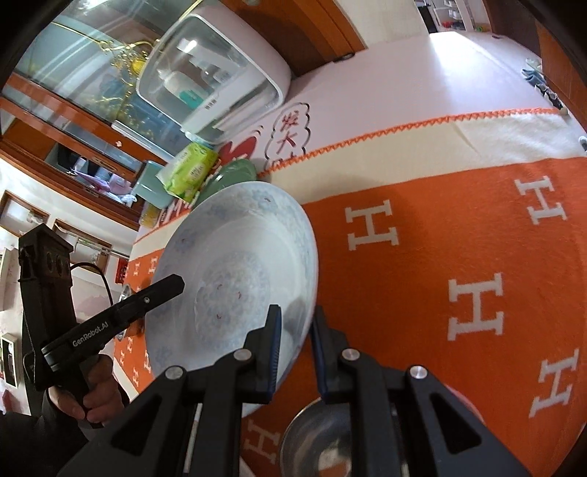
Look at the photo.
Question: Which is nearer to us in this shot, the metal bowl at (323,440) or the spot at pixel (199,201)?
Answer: The metal bowl at (323,440).

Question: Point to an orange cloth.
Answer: (459,257)

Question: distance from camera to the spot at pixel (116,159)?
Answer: 74.1 cm.

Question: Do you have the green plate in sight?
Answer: Yes.

